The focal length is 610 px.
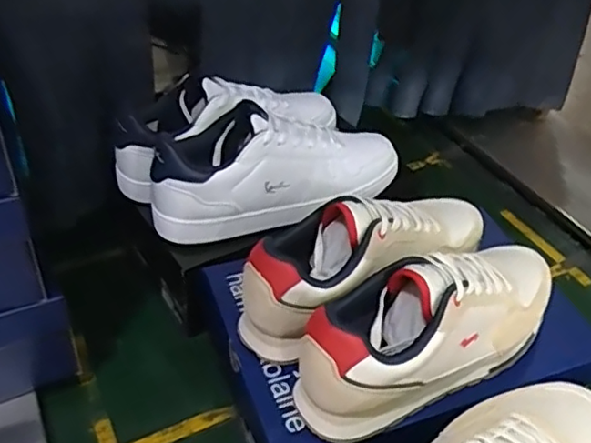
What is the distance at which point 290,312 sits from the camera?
51.4 cm

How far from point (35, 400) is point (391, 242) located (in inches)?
15.74

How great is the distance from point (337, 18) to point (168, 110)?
25.8cm

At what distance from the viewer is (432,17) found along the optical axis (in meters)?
0.899

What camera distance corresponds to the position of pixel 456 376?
1.698ft

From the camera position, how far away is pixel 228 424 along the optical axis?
624mm

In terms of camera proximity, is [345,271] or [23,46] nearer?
[345,271]

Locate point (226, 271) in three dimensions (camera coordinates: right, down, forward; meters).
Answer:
(-0.071, 0.052, 0.628)

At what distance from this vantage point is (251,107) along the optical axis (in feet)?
2.149

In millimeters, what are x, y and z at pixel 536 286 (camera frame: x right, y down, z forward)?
(227, 62, 561)

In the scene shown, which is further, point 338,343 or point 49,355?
point 49,355

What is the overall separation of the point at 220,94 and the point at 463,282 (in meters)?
0.373

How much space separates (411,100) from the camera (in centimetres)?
101.5

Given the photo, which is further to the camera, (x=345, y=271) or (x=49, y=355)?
(x=49, y=355)

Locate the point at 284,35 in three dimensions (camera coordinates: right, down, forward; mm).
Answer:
(-14, -240, 794)

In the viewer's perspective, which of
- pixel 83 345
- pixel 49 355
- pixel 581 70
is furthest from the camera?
pixel 581 70

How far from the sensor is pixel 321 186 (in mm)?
694

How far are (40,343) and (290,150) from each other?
31.6 cm

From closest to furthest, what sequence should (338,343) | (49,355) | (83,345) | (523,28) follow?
(338,343)
(49,355)
(83,345)
(523,28)

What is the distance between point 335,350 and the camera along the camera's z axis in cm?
44.0

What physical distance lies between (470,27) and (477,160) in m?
0.222

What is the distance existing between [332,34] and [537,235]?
0.417m

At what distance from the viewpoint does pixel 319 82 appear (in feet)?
2.941
